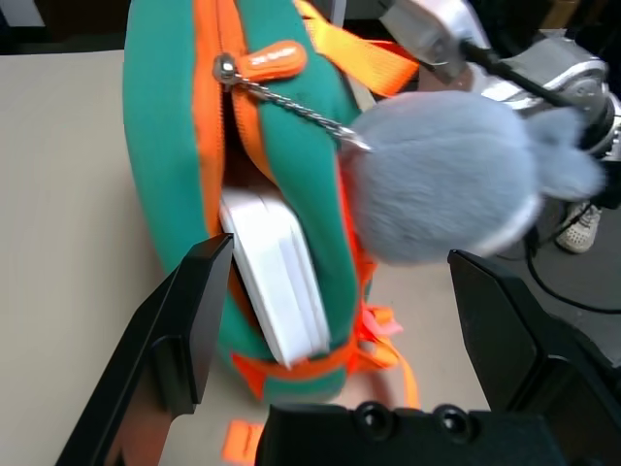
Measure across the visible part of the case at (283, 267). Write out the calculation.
Physical size ≈ 2.9 cm
Edges: (243, 282), (310, 258)
Apparent size = √((310 − 243)² + (282 − 258)²) = 71 px
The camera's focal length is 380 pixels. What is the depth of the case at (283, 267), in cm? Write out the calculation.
Distance = focal length × physical size ÷ apparent size = 380 × 2.9 ÷ 71 = 15.5 cm
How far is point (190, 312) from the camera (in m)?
0.08
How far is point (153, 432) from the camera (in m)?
0.07
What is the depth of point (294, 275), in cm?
15.9
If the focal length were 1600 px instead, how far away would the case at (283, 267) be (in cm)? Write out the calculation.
Distance = focal length × physical size ÷ apparent size = 1600 × 2.9 ÷ 71 = 65.4 cm
